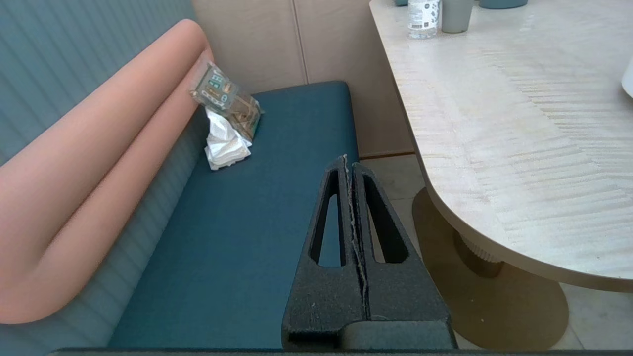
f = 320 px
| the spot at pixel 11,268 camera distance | 47 cm |
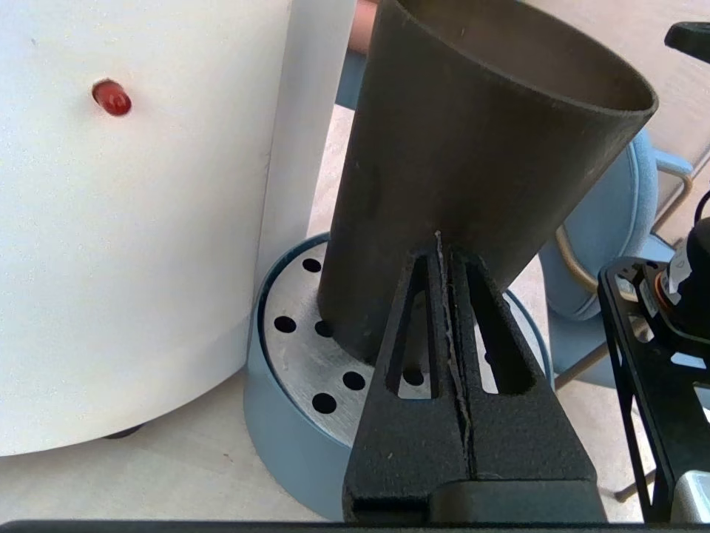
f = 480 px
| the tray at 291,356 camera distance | 18 cm |
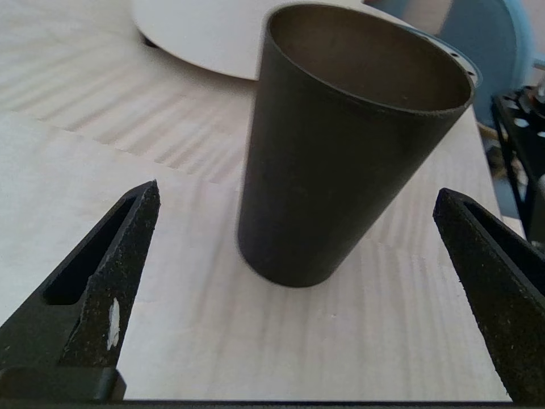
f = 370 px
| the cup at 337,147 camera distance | 13 cm |
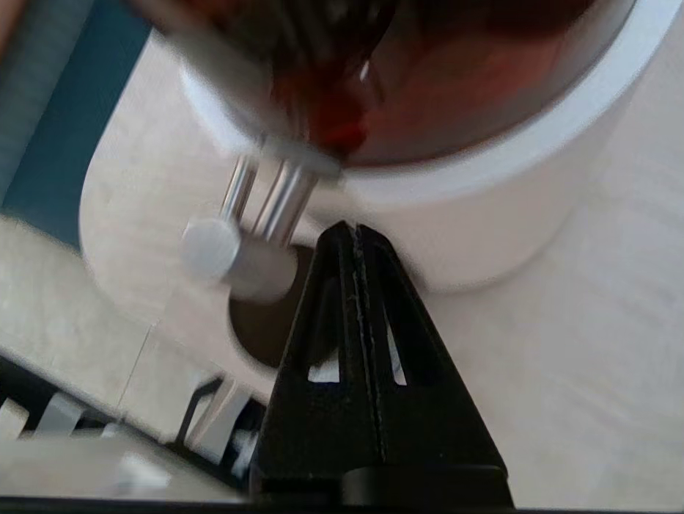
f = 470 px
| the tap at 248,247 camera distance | 16 cm |
